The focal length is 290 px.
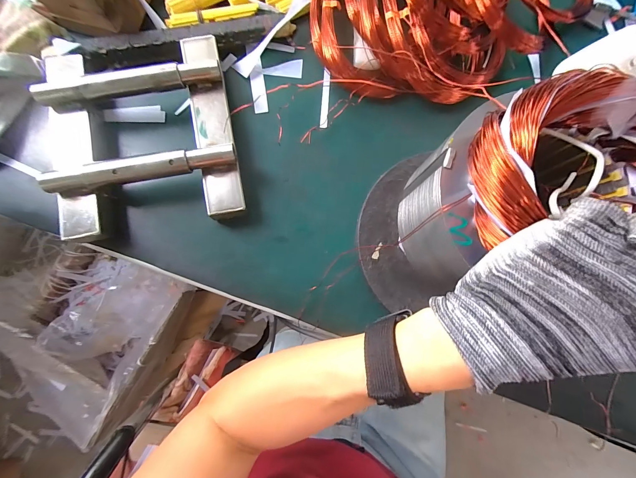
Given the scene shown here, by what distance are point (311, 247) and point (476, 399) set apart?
39.13 inches

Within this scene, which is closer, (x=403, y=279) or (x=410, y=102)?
(x=403, y=279)

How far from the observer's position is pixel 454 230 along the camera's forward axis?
0.19 meters

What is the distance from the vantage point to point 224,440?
221 millimetres

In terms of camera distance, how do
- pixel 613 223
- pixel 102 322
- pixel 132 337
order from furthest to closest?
pixel 132 337, pixel 102 322, pixel 613 223

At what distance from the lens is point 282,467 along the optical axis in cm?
30.0

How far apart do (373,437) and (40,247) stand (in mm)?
1180

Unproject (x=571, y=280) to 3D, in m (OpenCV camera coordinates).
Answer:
(0.111, 0.018, 0.128)

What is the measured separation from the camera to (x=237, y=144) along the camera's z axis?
0.34 meters

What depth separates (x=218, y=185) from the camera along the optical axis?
298 mm

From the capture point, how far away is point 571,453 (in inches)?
37.87

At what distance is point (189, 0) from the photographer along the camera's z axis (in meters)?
0.34

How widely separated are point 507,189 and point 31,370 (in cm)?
91.3

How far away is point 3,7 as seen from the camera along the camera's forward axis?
1.138 feet

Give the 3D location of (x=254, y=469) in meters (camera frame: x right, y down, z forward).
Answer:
(-0.062, 0.225, 0.287)

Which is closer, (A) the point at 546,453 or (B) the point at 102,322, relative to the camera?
(B) the point at 102,322

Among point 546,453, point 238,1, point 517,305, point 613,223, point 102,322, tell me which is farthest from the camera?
point 546,453

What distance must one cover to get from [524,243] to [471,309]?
0.05 metres

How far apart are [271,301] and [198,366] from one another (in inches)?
11.60

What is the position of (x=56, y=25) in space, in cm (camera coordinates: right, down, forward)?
(-30.1, -24.5, 33.7)

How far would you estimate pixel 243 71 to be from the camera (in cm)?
34.5

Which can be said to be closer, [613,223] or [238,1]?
[613,223]

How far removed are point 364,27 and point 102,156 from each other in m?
0.32
